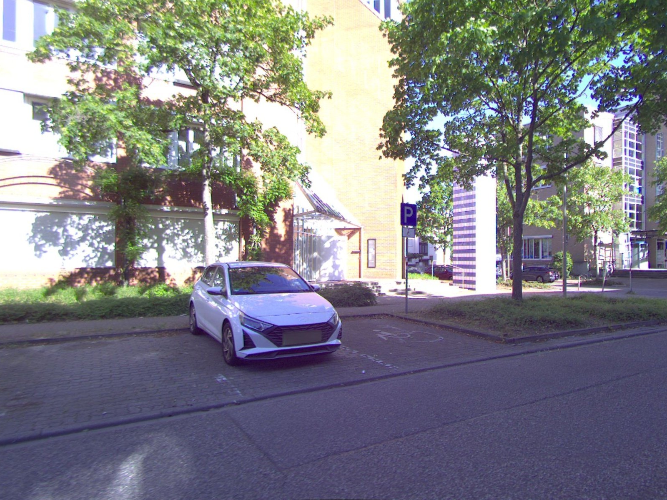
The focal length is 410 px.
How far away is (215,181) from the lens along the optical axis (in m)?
17.0

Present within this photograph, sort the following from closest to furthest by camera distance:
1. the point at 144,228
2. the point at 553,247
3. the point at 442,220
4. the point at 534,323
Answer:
the point at 534,323 → the point at 144,228 → the point at 553,247 → the point at 442,220

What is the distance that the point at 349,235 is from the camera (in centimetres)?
2495

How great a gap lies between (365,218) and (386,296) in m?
8.01

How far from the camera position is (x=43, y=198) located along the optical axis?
13987 mm

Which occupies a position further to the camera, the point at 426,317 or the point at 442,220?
the point at 442,220

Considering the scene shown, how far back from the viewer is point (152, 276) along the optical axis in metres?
15.8

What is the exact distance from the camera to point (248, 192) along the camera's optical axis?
16.6m

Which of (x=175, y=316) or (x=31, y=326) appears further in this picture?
(x=175, y=316)

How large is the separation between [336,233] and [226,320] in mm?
16313

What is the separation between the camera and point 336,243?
72.1ft

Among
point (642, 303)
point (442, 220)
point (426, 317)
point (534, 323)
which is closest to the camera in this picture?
point (534, 323)

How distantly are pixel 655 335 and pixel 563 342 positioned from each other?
103 inches

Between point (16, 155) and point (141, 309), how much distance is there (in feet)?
24.2

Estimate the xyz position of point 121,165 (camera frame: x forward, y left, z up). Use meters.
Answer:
(15.21, 7.74, 2.96)

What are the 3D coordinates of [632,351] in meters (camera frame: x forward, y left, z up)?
(7.02, -5.23, -1.70)

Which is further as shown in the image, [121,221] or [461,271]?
[461,271]

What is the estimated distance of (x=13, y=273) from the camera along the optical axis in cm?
1375

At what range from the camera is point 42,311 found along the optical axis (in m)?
9.90

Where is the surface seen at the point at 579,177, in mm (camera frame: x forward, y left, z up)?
(31544, -19208, 5412)

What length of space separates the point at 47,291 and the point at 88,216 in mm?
3163

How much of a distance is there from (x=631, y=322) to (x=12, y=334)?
44.0ft

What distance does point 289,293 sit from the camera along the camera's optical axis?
254 inches
